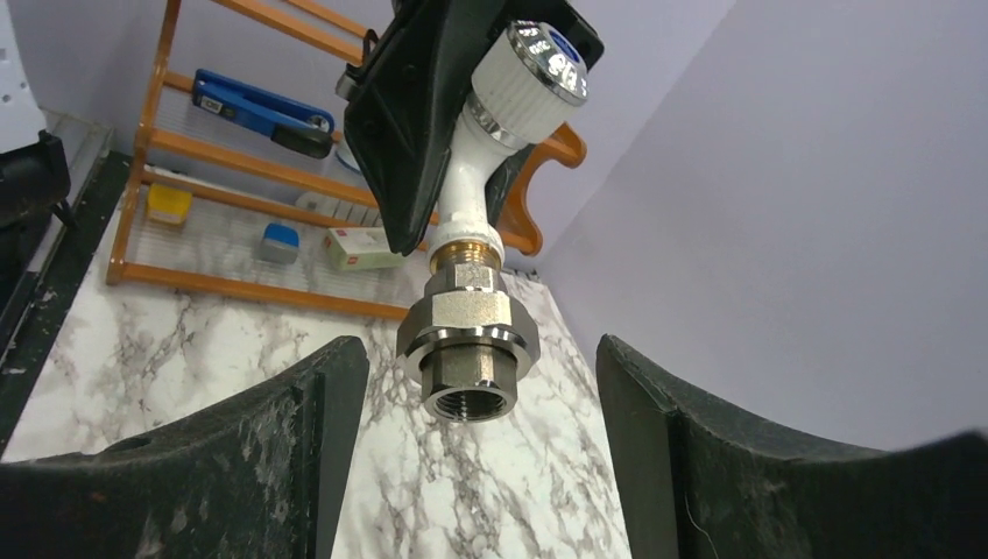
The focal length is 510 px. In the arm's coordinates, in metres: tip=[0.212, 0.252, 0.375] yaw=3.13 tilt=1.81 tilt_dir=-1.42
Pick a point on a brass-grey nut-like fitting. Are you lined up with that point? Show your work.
Brass-grey nut-like fitting: at (467, 331)
Where the gripper would land, going straight down: (479, 346)
Gap right in the picture ≈ -0.009 m
Gap up in the picture ≈ -0.008 m, ignoring height (the point only appears above the landing spot because of the viewpoint)
Picture right, in the arm's axes = (cos(yaw), sin(yaw)) = (cos(3.13), sin(3.13)) = (-1.000, 0.012)
Picture up, in the arm's axes = (-sin(yaw), cos(yaw)) = (-0.012, -1.000)
Move = gap right × picture right + gap up × picture up = -0.009 × (-1.000, 0.012) + (-0.008) × (-0.012, -1.000) = (0.009, 0.008) m
Target = tip + move = (0.212, 0.252) + (0.009, 0.008) = (0.221, 0.260) m
Length of the move = √(0.009² + 0.008²) = 0.012 m
Lined up (within 0.02 m)? 0.012 < 0.02, so yes
